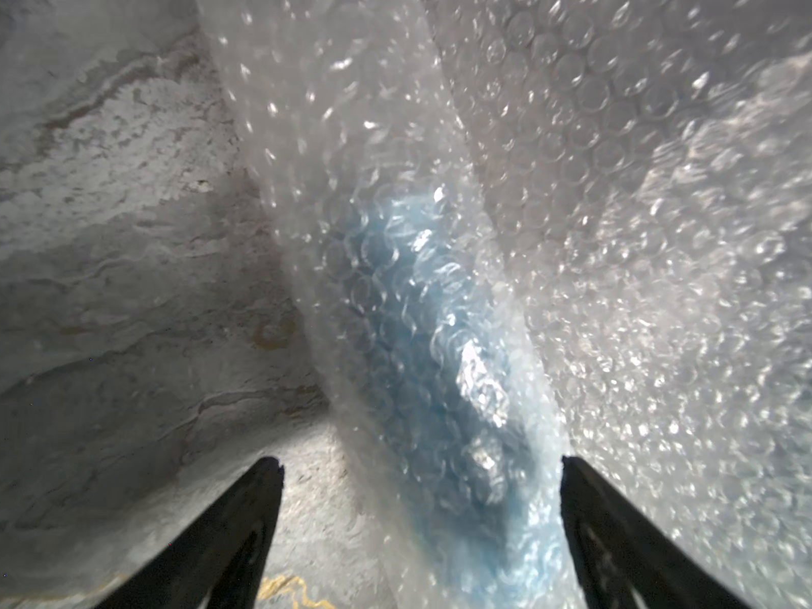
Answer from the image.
Relative move from jaws to the bubble wrap at (723, 275), in cm? Answer in JSON. Count right and up and forward as positive. Answer: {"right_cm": 8.0, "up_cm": 5.1, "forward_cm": 2.1}
